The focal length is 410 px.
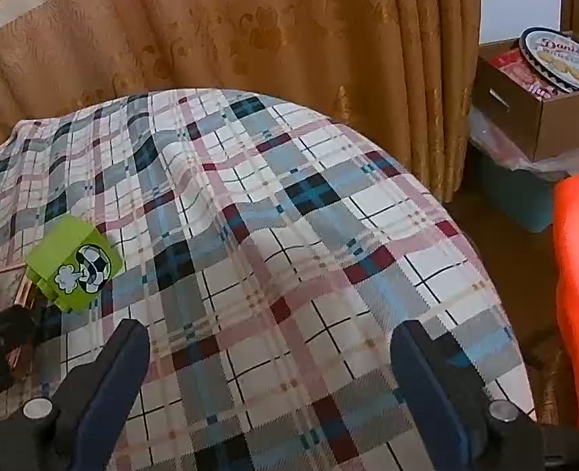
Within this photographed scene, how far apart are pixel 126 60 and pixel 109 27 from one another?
53mm

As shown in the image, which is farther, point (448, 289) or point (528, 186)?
point (528, 186)

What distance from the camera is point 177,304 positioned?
183mm

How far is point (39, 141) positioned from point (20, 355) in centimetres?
23.9

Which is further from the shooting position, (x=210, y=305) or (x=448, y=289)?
(x=210, y=305)

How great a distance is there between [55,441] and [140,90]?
0.52 metres

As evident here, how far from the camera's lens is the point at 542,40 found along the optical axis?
740 mm

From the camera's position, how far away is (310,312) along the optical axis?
15.9 centimetres

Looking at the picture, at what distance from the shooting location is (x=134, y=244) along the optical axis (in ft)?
0.72

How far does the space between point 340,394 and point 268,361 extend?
0.03 meters

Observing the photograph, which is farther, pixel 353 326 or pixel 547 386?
pixel 547 386

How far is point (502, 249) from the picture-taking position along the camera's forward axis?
0.84 meters

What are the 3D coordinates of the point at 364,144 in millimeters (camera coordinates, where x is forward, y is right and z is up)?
(222, 42, 50)

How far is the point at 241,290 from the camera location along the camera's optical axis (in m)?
0.18

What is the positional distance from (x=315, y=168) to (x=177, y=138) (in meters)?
0.10

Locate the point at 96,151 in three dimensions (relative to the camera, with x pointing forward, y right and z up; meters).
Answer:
(0.296, -0.152, 0.065)

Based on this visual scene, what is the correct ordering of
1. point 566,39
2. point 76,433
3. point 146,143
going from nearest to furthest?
1. point 76,433
2. point 146,143
3. point 566,39

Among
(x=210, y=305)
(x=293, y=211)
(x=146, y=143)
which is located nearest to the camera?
(x=210, y=305)

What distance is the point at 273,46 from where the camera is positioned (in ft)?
2.04

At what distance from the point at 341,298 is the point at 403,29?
0.59 meters

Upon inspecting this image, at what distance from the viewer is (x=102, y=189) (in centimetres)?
26.6

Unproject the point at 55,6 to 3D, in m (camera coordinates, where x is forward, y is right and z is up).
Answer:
(0.403, -0.296, 0.290)

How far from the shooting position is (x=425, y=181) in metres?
0.83
